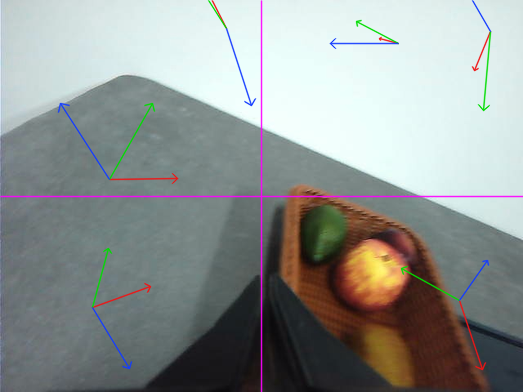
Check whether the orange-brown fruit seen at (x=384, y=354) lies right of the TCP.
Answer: yep
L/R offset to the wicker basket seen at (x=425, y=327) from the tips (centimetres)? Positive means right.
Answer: +16.4
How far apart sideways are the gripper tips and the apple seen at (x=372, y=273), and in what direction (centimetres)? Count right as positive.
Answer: +10.3
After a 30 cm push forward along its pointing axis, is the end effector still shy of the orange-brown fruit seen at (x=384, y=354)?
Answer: nope
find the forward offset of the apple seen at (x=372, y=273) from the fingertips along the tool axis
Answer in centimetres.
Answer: 21.4
